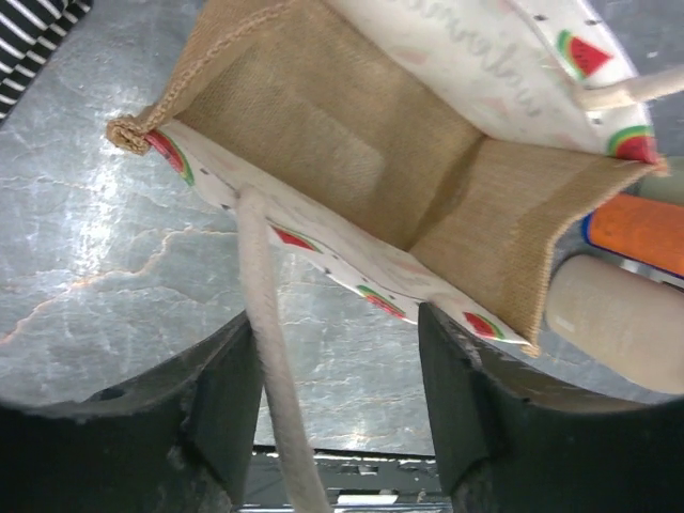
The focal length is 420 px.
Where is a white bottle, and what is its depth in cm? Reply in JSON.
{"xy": [623, 317], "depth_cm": 34.9}
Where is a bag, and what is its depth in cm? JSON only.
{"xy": [423, 141], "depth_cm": 31.9}
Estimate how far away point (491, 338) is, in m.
0.197
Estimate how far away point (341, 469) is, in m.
0.408
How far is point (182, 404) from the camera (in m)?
0.070
